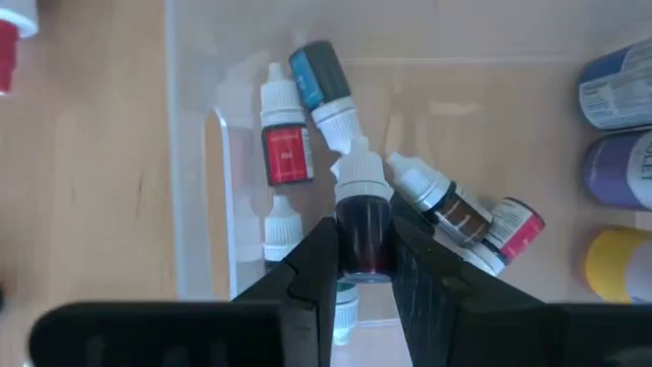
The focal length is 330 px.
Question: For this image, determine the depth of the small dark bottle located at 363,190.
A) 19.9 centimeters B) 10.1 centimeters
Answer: B) 10.1 centimeters

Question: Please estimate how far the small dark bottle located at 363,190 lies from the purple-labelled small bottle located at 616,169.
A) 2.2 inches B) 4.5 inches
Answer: B) 4.5 inches

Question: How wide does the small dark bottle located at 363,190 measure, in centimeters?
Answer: 1.7 centimeters

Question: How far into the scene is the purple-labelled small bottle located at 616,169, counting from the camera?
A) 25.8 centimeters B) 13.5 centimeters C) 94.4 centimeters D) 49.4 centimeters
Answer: B) 13.5 centimeters

